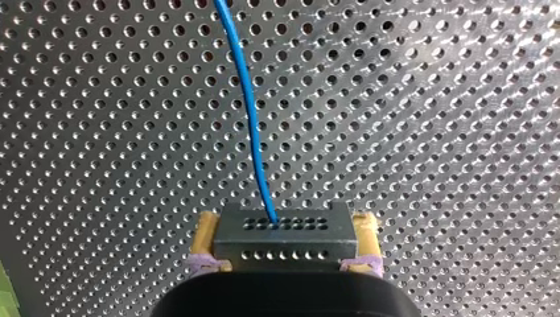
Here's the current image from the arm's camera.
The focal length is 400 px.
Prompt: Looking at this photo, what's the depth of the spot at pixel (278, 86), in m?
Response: 0.327

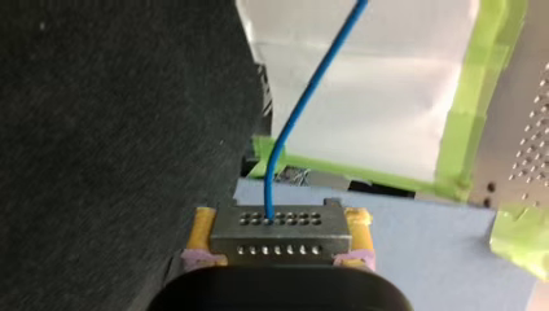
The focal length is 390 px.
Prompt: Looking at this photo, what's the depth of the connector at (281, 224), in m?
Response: 0.116

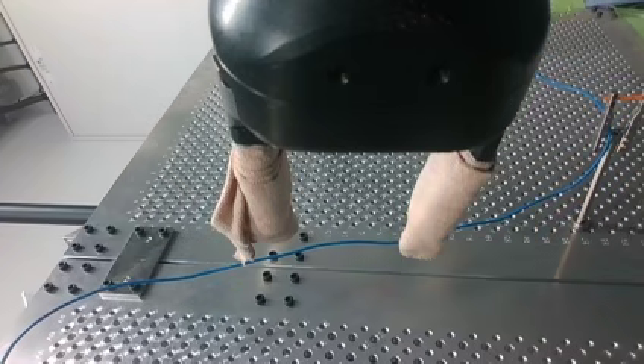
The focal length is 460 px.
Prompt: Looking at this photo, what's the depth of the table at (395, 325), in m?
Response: 0.441

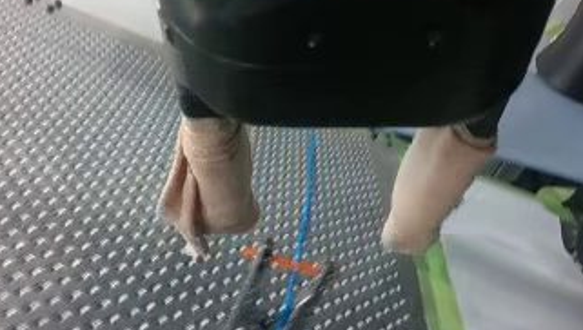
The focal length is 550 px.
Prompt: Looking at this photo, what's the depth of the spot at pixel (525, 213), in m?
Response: 0.854

